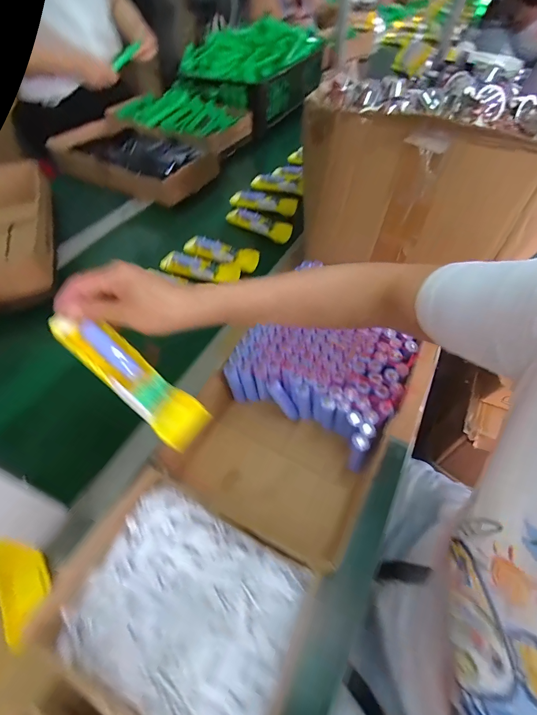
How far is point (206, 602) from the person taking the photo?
334 millimetres

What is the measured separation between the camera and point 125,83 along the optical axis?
987 mm

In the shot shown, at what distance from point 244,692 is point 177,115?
4.046 ft

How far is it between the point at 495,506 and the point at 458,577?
64 millimetres

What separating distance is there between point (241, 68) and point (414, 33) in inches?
36.91

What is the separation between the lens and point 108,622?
1.057 feet

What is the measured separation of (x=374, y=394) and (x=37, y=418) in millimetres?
812

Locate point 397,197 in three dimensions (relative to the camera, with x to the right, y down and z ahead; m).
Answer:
(0.188, -0.234, 0.492)

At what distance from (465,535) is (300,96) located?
129.9cm

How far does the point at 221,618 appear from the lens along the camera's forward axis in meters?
0.323

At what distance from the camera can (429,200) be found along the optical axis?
481mm

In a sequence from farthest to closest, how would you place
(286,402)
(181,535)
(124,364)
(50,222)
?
1. (50,222)
2. (286,402)
3. (181,535)
4. (124,364)

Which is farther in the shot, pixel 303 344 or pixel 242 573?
pixel 303 344

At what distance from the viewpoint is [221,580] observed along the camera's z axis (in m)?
0.341

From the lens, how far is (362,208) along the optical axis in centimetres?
54.8

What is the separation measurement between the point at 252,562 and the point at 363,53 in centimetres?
183.9

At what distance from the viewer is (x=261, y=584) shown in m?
0.331

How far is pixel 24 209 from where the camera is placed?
2.448 ft

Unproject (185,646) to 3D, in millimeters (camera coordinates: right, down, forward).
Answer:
(-78, 270, 315)

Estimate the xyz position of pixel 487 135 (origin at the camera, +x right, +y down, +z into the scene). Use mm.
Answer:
(248, -252, 382)

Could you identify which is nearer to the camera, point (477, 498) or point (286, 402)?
point (477, 498)

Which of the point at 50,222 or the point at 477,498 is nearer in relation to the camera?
the point at 477,498

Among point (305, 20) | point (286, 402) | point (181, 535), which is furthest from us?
point (305, 20)
